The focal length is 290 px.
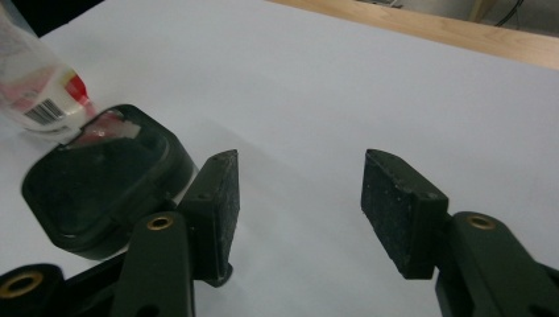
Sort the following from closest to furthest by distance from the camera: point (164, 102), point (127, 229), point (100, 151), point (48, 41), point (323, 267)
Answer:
point (127, 229) → point (100, 151) → point (323, 267) → point (164, 102) → point (48, 41)

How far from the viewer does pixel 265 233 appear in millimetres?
196

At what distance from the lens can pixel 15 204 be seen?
26.2cm

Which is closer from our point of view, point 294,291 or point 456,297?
point 456,297

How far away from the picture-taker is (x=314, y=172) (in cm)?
21.6

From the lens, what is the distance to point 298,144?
23.5 centimetres

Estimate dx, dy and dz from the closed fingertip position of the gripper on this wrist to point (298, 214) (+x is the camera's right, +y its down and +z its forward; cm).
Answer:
(0.5, 3.0, 8.6)

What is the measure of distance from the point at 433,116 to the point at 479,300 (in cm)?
19.8

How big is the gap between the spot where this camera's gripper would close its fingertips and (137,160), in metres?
0.087

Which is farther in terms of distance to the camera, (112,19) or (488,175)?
(112,19)

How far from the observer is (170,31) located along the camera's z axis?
40.1cm

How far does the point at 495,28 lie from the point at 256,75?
25.8 cm

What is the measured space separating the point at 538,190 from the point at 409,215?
160 millimetres

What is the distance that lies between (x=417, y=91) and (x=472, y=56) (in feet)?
0.217

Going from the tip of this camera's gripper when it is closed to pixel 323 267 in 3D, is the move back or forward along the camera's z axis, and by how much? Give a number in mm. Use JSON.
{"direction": "forward", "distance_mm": 63}

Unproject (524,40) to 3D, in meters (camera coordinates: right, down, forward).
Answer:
(0.244, -0.118, 0.283)

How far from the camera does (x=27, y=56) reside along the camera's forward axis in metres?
0.223

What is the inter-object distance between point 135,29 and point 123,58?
77mm

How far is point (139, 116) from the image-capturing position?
16.6cm

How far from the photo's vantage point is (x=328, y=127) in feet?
0.785

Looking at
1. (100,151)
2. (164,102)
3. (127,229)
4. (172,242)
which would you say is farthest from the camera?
(164,102)

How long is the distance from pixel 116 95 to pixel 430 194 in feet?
1.162

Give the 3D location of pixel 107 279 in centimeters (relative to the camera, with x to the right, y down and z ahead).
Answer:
(-4.0, 2.8, 6.7)

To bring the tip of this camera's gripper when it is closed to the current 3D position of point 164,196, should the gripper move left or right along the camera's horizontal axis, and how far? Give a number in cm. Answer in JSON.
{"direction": "left", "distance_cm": 6.4}

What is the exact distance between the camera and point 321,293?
167 millimetres

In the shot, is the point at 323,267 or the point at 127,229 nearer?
the point at 127,229

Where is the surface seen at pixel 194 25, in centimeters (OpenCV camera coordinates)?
(-11.7, -18.6, 39.8)
